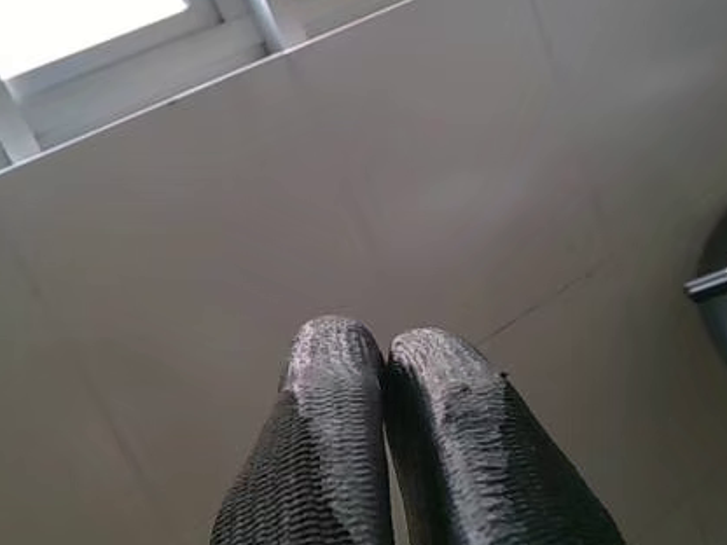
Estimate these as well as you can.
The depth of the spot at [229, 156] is 44.5 cm.
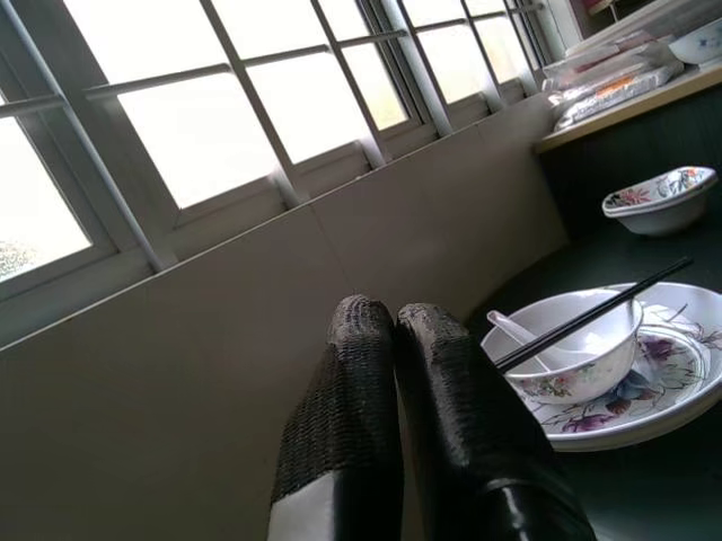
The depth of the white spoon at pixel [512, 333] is 41.2 cm.
